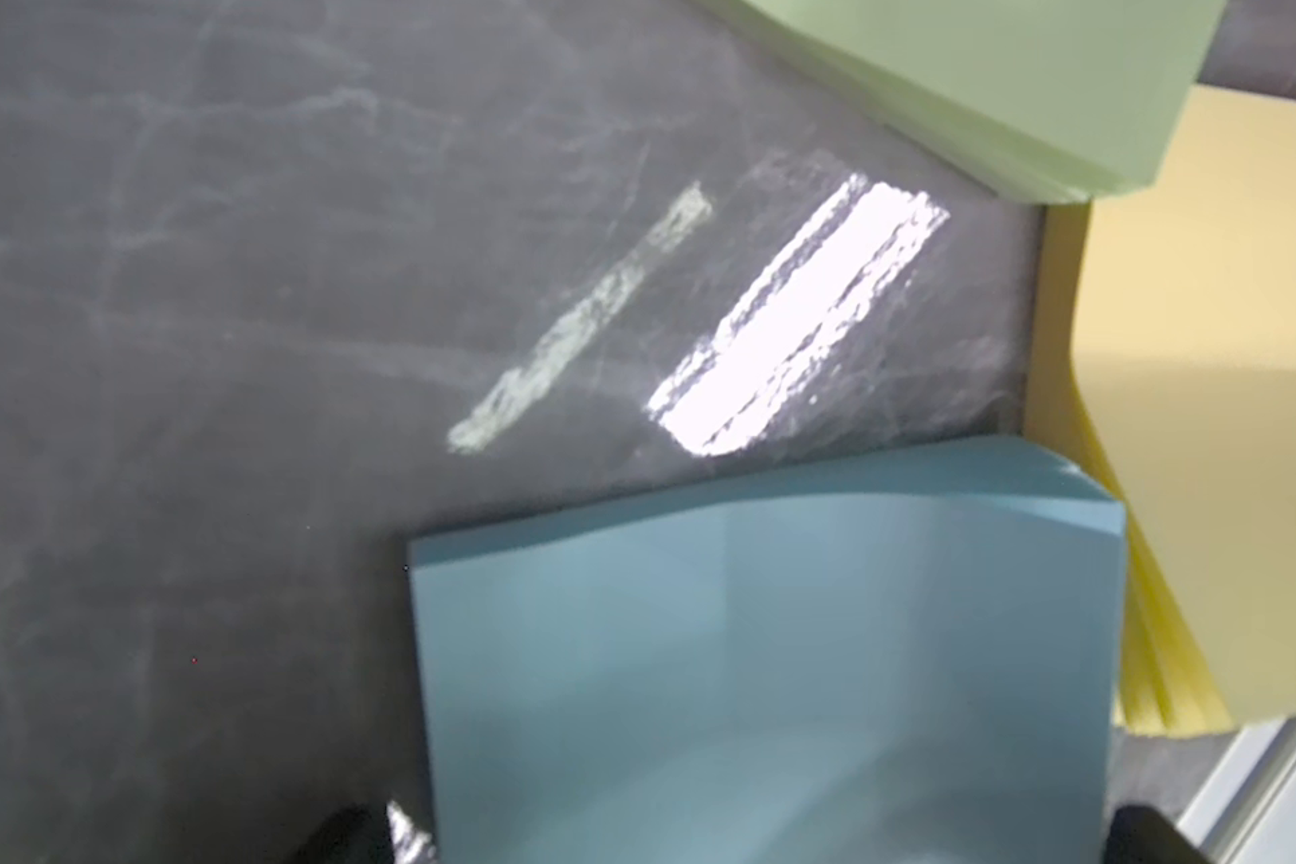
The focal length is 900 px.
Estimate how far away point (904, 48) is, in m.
0.091
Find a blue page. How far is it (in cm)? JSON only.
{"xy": [766, 692], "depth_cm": 10.0}
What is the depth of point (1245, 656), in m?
0.099
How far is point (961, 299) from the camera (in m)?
0.116
